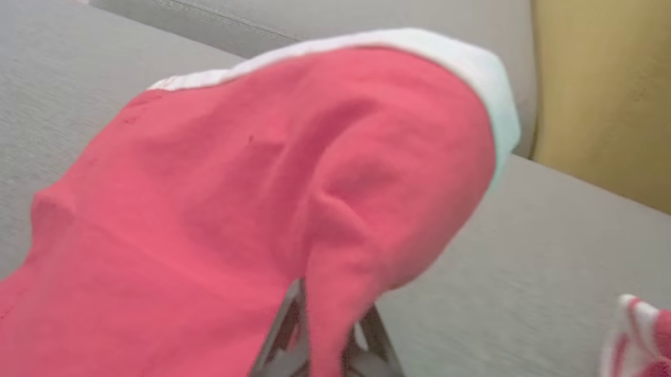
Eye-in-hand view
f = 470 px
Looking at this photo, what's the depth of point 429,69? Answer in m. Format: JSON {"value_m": 0.108}
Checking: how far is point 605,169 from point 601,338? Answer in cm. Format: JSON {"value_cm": 30.4}
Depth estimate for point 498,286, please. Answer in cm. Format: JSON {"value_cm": 21.8}
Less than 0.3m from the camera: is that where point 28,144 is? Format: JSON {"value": true}
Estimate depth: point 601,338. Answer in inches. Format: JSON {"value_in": 8.2}
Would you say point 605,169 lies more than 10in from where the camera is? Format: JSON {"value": true}
